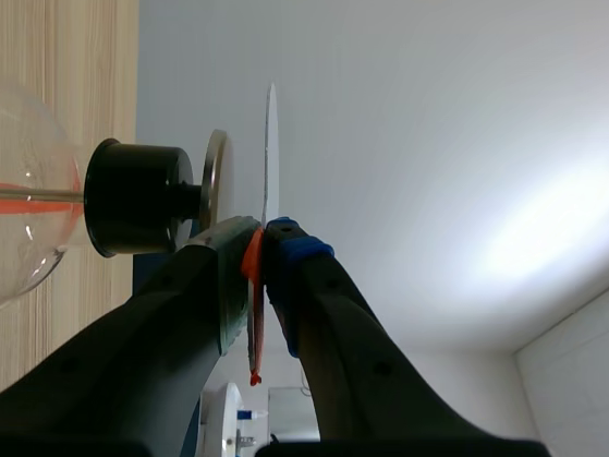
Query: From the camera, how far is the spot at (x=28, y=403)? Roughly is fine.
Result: 0.05 m
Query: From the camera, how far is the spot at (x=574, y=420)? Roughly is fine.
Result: 2.25 m
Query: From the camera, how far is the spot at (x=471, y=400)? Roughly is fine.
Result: 2.61 m
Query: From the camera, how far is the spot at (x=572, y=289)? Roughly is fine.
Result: 2.08 m
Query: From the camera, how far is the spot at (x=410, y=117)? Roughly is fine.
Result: 1.19 m
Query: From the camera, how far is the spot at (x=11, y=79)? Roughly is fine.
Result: 0.26 m
